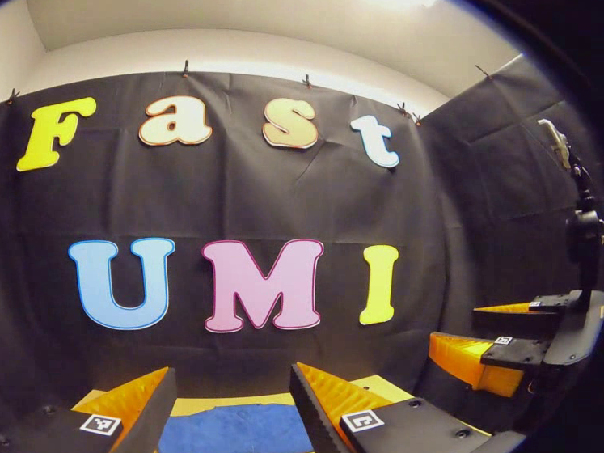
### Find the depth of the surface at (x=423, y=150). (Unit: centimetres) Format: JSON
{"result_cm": 113.1}

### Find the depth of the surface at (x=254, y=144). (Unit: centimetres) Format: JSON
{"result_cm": 80.5}

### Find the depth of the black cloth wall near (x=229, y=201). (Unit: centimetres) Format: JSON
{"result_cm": 74.3}

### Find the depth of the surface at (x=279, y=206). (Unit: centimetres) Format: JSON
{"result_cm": 79.6}

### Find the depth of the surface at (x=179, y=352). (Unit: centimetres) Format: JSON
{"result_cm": 63.2}

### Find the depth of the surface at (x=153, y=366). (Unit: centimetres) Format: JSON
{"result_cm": 59.3}

